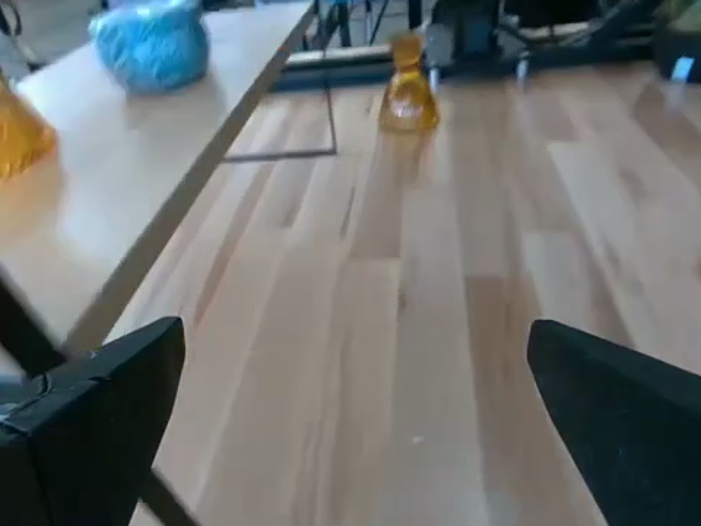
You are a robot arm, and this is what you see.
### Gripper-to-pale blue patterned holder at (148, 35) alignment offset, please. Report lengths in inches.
3.9 in to the left, 3.4 in up

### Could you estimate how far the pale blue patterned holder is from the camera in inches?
9.7 in

